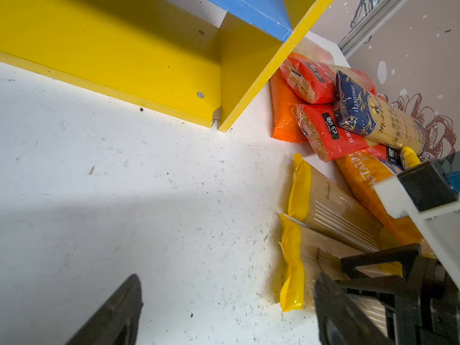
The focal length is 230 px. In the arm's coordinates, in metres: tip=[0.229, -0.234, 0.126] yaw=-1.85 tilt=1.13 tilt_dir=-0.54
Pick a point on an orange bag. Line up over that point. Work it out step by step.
Orange bag: at (287, 132)
Where the gripper would land: (151, 301)
Offset right in the picture ≈ 0.163 m
Offset up in the picture ≈ 0.210 m
Picture right, in the arm's axes = (cos(yaw), sin(yaw)) = (cos(-1.85), sin(-1.85)) = (-0.276, -0.961)
Picture up, in the arm's axes = (-sin(yaw), cos(yaw)) = (0.961, -0.276)
Move = offset right · picture right + offset up · picture up = 0.163 · (-0.276, -0.961) + 0.210 · (0.961, -0.276) = (0.157, -0.215) m
Target = tip + move = (0.229, -0.234) + (0.157, -0.215) = (0.386, -0.449) m
Length of the move = √(0.157² + (-0.215)²) = 0.266 m
Lined up before moving (within 0.02 m)? 0.266 ≥ 0.02, so no
